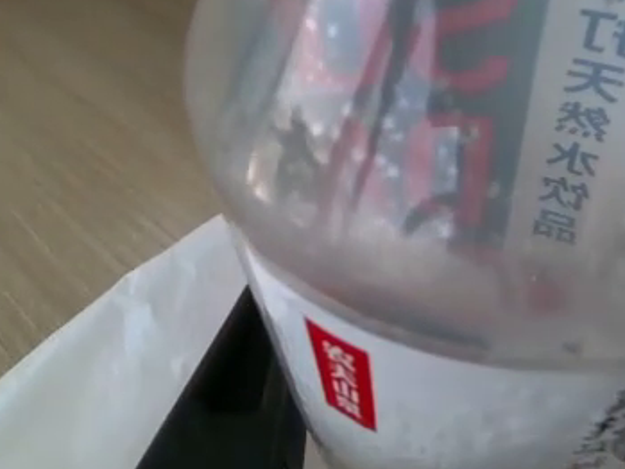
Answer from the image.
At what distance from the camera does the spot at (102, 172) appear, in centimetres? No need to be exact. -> 35
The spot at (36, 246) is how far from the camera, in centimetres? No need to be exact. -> 32
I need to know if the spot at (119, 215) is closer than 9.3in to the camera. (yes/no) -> no
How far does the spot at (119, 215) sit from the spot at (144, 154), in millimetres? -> 46
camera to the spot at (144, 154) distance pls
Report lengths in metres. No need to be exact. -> 0.35
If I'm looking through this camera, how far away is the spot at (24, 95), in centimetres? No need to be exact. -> 41
